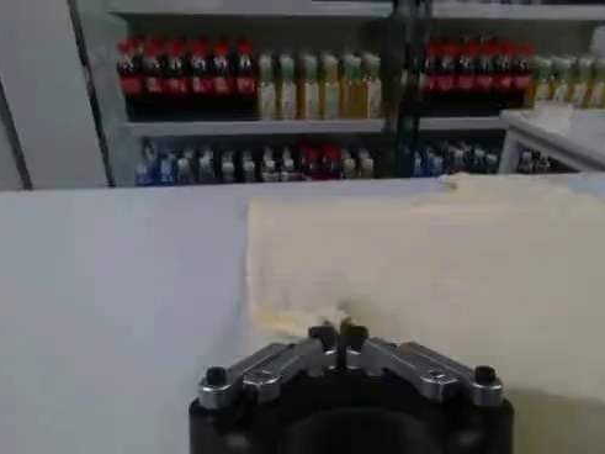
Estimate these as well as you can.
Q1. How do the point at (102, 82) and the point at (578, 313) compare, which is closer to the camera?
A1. point at (578, 313)

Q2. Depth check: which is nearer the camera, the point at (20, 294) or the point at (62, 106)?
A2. point at (20, 294)

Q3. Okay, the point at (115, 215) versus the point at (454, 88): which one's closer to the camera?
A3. point at (115, 215)

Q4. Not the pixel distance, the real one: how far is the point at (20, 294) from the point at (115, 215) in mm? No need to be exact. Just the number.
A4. 185

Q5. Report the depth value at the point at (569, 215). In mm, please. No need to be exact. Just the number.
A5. 566

